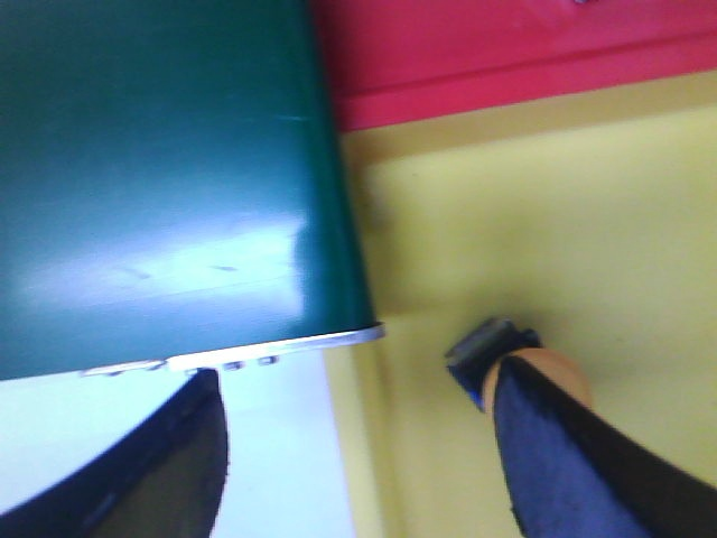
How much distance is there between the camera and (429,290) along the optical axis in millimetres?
271

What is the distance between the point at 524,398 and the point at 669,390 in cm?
21.8

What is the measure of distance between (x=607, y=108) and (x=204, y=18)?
0.594 feet

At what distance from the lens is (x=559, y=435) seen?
0.274 ft

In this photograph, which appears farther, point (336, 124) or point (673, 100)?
point (673, 100)

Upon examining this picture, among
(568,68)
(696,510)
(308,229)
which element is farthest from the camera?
(568,68)

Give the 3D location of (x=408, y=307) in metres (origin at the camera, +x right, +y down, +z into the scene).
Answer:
(0.026, 0.025, 0.272)

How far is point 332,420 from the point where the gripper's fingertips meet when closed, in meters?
0.167

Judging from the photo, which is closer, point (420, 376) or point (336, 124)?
point (336, 124)

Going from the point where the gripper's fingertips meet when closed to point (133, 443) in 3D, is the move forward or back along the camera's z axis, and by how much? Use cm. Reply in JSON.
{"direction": "back", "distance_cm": 3.3}

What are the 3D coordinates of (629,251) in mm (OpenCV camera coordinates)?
(133, -2, 270)

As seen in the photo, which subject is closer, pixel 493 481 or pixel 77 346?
pixel 77 346

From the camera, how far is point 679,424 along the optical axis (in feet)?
0.890

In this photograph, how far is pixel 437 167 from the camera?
269mm

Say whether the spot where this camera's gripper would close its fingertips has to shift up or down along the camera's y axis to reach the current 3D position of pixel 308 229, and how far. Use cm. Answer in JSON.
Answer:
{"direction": "up", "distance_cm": 4.2}

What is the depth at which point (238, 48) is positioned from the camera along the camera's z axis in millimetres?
202

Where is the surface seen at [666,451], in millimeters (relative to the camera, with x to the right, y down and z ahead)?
(152, 95, 272)

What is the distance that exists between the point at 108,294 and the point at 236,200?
0.059 metres

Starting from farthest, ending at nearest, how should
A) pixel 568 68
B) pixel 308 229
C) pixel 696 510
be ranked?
pixel 568 68 → pixel 308 229 → pixel 696 510

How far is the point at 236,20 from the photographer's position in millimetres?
202

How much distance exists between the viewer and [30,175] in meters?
0.204

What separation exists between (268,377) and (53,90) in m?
0.156

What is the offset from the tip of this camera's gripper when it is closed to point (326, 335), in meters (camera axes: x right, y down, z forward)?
(-0.013, -0.002, 0.088)

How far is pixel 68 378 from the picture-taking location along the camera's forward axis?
276mm

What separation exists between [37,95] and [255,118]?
80 millimetres

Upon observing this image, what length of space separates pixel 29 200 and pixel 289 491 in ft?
0.585

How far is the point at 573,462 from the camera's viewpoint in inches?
3.10
